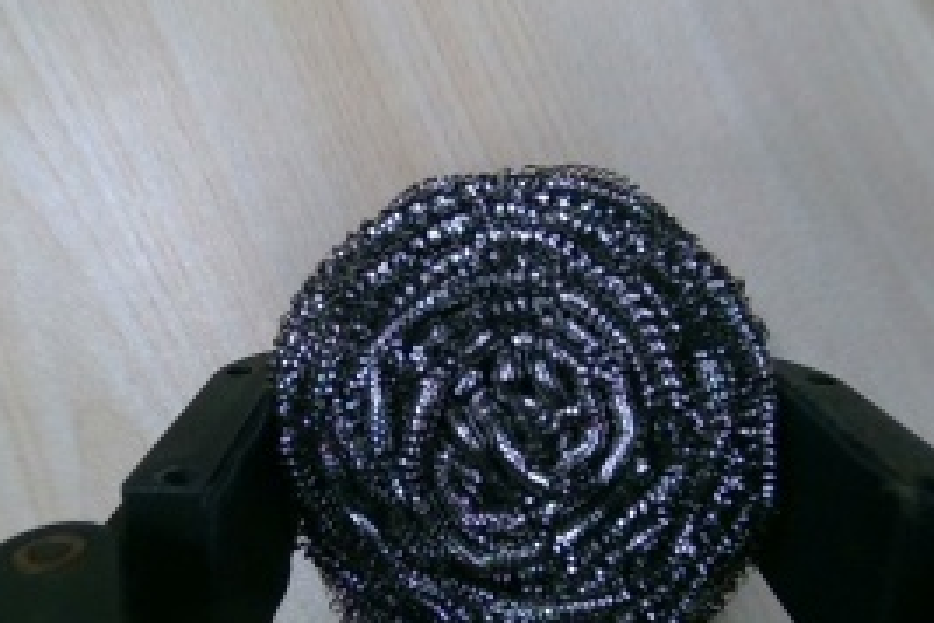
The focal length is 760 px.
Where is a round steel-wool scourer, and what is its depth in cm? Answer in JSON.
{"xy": [522, 379], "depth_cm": 6.7}
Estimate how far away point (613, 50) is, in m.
0.122
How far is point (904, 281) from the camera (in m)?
0.119
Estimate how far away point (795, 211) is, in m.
0.120
